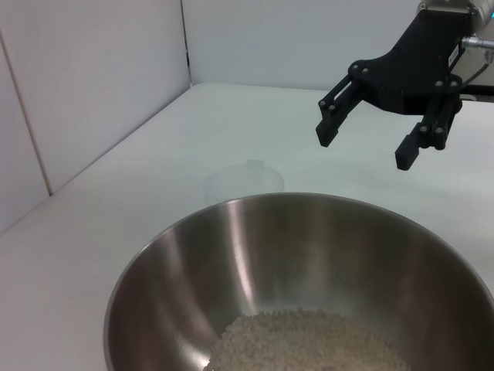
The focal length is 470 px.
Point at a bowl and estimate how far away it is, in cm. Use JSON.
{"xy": [251, 255], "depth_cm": 38.0}
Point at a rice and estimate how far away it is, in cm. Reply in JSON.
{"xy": [287, 340], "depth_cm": 35.8}
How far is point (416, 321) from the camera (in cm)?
32.9
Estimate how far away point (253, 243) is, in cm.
37.9
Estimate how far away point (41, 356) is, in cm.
36.3
